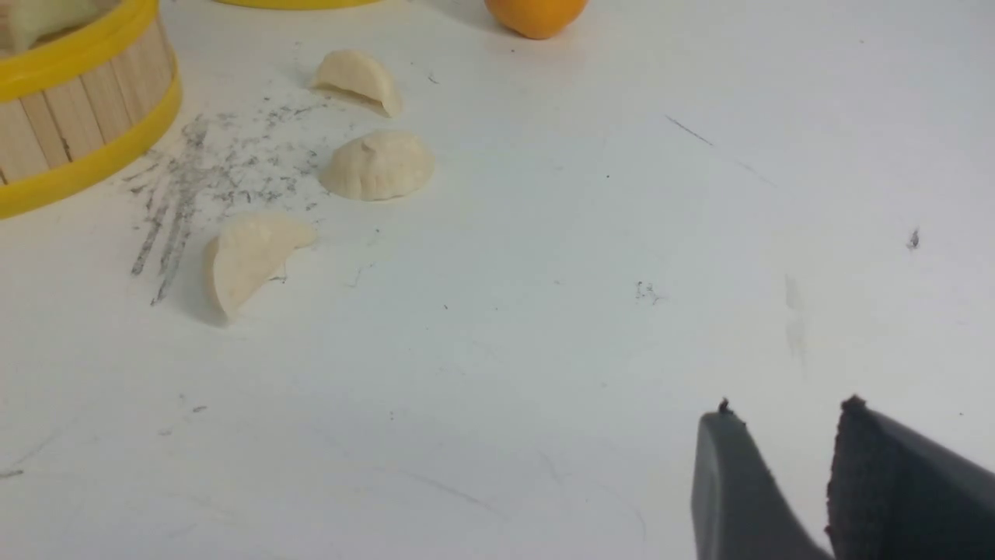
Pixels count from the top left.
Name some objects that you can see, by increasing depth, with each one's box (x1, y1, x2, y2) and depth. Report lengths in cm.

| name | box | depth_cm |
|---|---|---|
| white dumpling | [205, 212, 317, 318] | 29.1 |
| yellow bamboo steamer basket | [0, 0, 181, 219] | 32.5 |
| white dumpling | [319, 131, 435, 201] | 34.9 |
| white dumpling | [312, 50, 403, 117] | 41.0 |

